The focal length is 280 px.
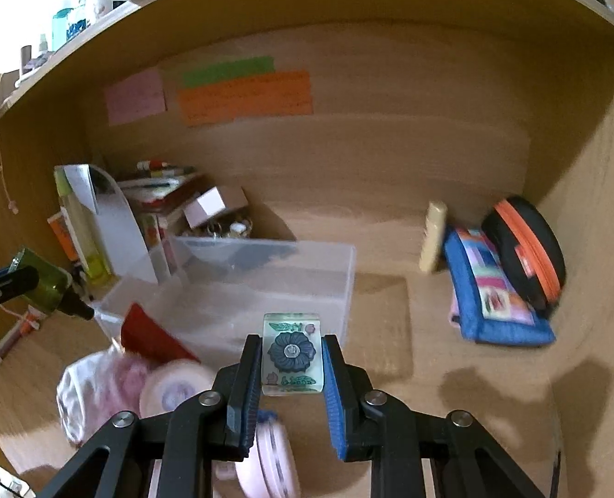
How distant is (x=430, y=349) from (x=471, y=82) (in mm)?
341

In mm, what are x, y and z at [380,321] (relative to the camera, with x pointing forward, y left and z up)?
(319, -87, -84)

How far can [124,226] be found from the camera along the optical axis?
1.177 feet

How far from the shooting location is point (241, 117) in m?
0.382

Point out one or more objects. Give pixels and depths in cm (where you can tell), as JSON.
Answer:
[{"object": "clear bin", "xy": [293, 263]}, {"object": "flowered tile", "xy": [292, 354], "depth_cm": 11.2}]

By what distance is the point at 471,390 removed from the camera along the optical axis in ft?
0.736

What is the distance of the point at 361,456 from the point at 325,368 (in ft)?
0.139

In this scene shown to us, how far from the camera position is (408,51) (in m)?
0.285

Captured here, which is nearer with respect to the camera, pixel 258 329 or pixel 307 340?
pixel 307 340

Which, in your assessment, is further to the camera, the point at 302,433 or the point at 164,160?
the point at 164,160

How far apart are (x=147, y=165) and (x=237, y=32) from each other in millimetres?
275

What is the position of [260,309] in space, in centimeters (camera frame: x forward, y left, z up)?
(34.7, 5.8, -7.5)

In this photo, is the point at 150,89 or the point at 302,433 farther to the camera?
the point at 150,89

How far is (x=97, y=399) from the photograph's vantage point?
0.188 meters

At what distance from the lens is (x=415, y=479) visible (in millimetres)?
43

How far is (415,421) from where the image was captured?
0.064m

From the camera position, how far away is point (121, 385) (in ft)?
0.627

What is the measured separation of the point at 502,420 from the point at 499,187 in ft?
1.020
